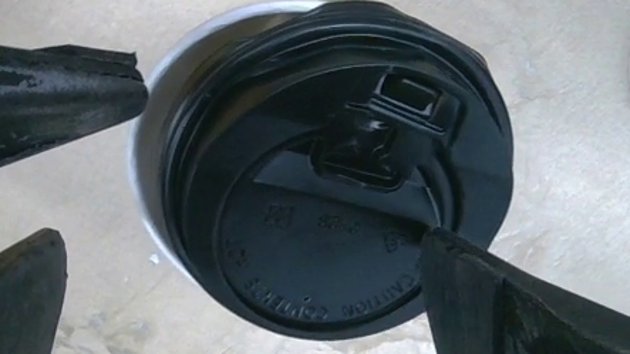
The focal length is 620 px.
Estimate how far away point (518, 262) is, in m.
0.272
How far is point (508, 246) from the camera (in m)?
0.270
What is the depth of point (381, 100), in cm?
13.2
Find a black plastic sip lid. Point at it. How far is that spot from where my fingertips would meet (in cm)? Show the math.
Where the fingertips would meet: at (242, 239), depth ≈ 15.0 cm
Black plastic sip lid: at (340, 151), depth ≈ 14.1 cm
Forward = object depth - fingertip depth = 14.1 - 15.0 = -0.9 cm
Right of the fingertips ≈ 2.3 cm
Down from the fingertips ≈ -2.1 cm
Straight-line distance = √(forward² + right² + down²) = √((-0.9)² + 2.3² + (-2.1)²) = 3.2 cm
